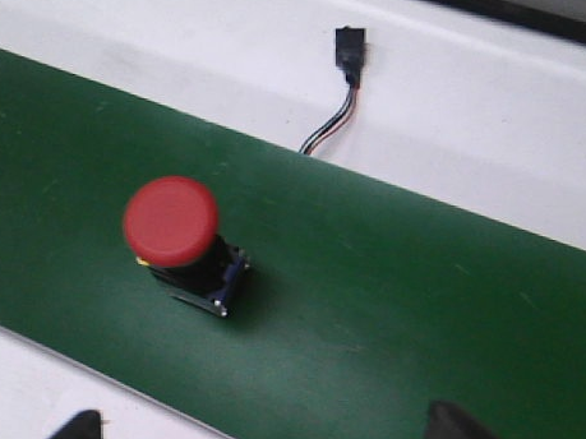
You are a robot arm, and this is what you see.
the red button @ 171,215 measured width (millimeters) = 35
the red button @ 171,215 depth (millimeters) = 233
